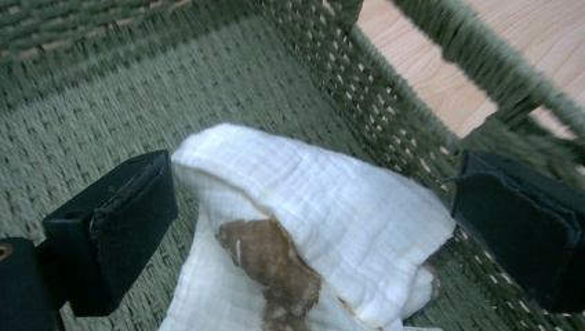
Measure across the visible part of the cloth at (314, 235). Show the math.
Real size ≈ 12.9 cm
Edges: (195, 227), (442, 245)
Apparent size = √((442 - 195)² + (245 - 227)²) = 248 px
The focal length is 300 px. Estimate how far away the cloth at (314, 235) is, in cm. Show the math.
Depth = focal length × real size / apparent size = 300 × 12.9 / 248 = 15.6 cm
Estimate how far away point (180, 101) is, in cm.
21.7
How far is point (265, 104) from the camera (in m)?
0.22
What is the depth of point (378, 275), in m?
0.14
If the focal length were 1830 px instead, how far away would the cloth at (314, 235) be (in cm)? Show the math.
Depth = focal length × real size / apparent size = 1830 × 12.9 / 248 = 95.2 cm
